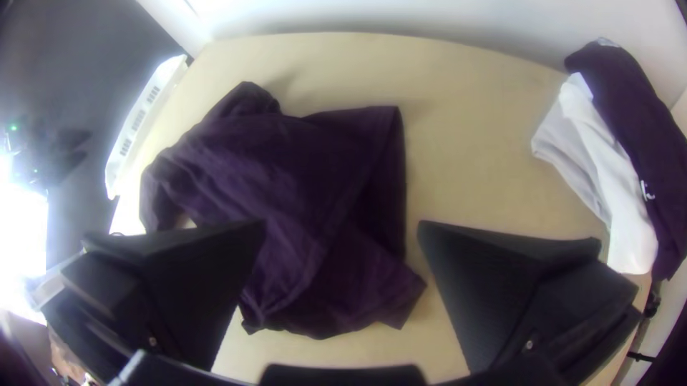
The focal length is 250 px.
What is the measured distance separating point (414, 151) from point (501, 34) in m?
0.432

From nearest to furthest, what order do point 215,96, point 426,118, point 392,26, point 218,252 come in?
point 218,252 → point 426,118 → point 215,96 → point 392,26

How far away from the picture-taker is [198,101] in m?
0.521

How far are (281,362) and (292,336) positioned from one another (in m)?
0.047

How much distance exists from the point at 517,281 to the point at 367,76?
367mm

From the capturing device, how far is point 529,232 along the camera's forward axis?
0.214 m

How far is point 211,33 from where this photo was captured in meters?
1.006

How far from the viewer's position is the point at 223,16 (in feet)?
2.745

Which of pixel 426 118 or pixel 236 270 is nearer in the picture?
pixel 236 270

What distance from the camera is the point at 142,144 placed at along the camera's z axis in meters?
0.575

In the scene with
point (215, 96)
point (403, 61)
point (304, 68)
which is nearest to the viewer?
point (403, 61)

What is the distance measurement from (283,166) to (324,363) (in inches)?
9.88

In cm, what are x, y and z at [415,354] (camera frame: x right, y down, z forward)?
(7.8, 21.1, 20.2)

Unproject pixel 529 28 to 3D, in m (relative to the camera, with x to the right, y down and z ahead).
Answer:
(0.418, -0.307, 0.372)

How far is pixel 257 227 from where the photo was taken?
0.096 m

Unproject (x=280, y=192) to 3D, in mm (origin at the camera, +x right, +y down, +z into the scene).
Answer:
(-73, 33, 276)

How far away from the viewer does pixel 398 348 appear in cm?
21.1

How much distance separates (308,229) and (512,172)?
248mm

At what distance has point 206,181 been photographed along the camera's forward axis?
328mm

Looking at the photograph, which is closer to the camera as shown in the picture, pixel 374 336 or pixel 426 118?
pixel 374 336

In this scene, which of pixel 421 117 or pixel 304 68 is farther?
pixel 304 68

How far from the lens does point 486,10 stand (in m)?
0.403

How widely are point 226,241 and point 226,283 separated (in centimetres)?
1.6
